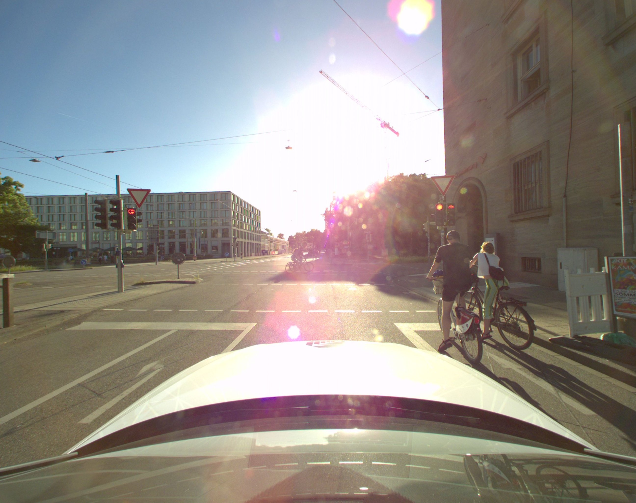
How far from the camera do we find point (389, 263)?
2448cm

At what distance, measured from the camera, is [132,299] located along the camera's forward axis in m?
7.72

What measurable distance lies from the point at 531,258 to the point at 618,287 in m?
6.02

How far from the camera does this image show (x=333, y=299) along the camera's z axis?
25.4 feet

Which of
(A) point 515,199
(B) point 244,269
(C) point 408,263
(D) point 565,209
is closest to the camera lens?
(D) point 565,209

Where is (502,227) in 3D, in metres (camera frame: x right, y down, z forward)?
(7.53, -0.93, 9.93)

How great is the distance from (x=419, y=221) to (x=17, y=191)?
7340 centimetres

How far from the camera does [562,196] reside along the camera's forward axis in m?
7.43

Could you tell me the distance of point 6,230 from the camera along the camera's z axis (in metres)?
36.1

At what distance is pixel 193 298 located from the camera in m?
8.00

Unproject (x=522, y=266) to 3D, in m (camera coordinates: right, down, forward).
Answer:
(7.60, 0.63, 9.04)

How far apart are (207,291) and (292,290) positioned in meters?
3.33

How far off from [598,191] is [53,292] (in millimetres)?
19726

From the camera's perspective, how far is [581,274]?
3682 millimetres

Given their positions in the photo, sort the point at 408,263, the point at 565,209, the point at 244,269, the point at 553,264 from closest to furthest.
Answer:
1. the point at 565,209
2. the point at 553,264
3. the point at 244,269
4. the point at 408,263

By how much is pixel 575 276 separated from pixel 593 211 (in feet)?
15.8

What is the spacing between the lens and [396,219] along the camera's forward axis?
147 ft

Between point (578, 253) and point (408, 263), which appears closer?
point (578, 253)

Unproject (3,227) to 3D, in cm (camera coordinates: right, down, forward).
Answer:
(-4728, -330, 3526)

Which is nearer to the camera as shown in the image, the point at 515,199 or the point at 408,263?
the point at 515,199

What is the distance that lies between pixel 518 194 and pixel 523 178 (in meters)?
0.63

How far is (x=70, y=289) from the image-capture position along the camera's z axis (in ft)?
35.7
